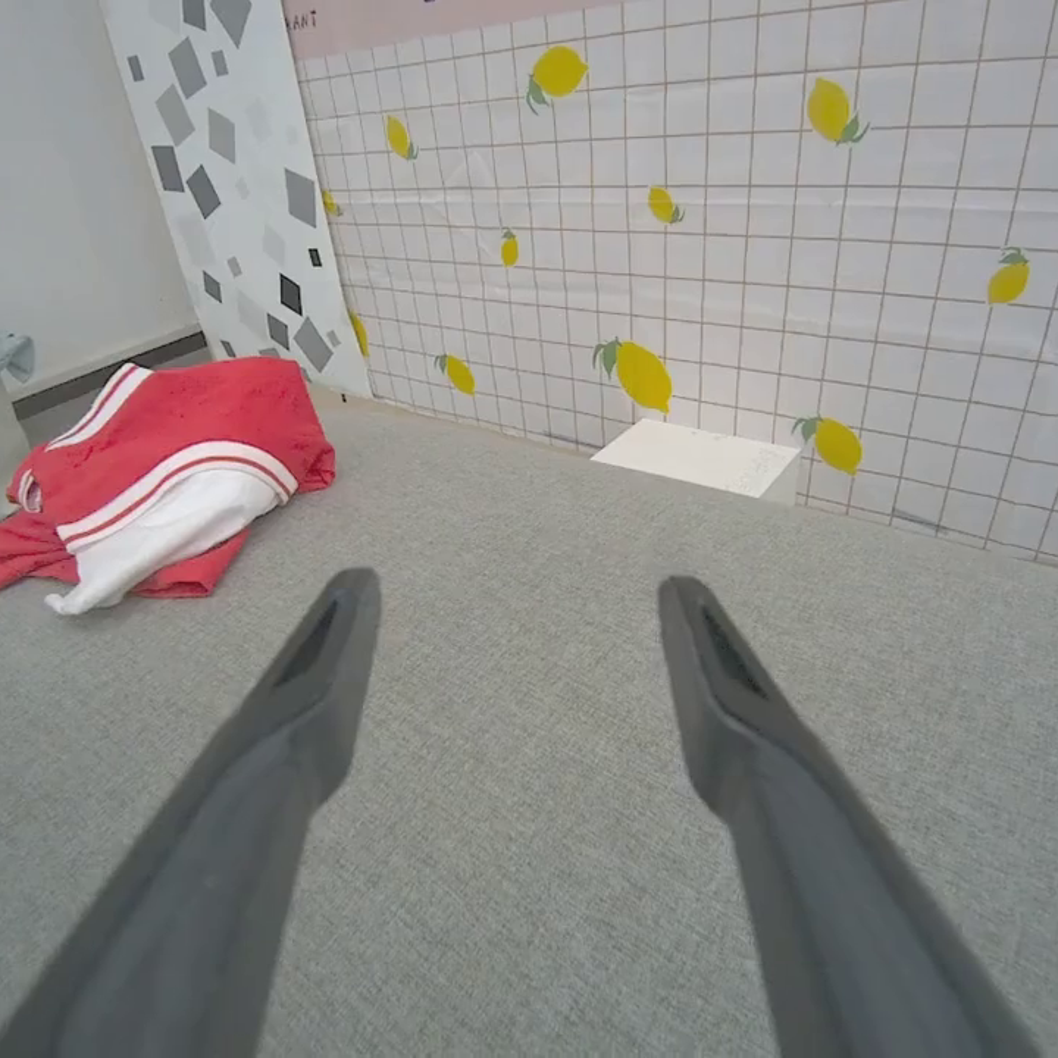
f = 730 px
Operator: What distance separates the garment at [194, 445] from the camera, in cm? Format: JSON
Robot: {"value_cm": 40.1}
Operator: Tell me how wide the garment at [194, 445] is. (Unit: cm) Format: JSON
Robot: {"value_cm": 18.2}
